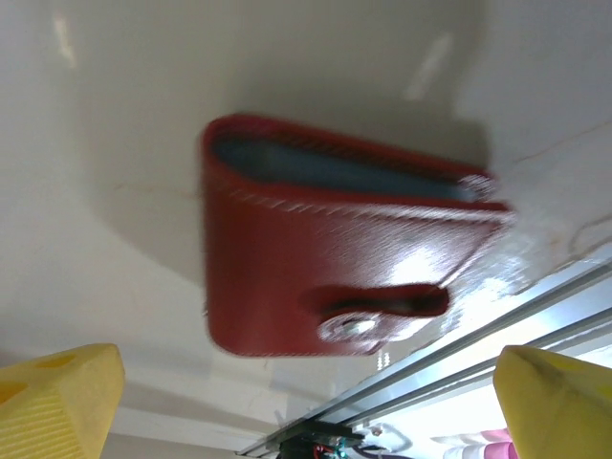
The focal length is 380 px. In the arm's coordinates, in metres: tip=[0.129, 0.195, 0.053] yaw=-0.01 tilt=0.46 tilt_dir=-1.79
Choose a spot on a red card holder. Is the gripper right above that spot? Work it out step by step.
Red card holder: pixel (338, 236)
Spot straight below the gripper: (317, 292)
Gap right in the image ≈ 0.004 m
Gap up in the image ≈ 0.025 m
Image right, in the arm's axes = (cos(yaw), sin(yaw)) = (cos(-0.01), sin(-0.01)) = (1.000, -0.010)
Image up, in the arm's axes = (-sin(yaw), cos(yaw)) = (0.010, 1.000)
Move = gap right × image right + gap up × image up = 0.004 × (1.000, -0.010) + 0.025 × (0.010, 1.000) = (0.004, 0.025) m
New position = tip + move = (0.129, 0.195) + (0.004, 0.025) = (0.133, 0.220) m
Length of the move = √(0.004² + 0.025²) = 0.025 m
Lined up (within 0.02 m)? 0.025 ≥ 0.02, so no
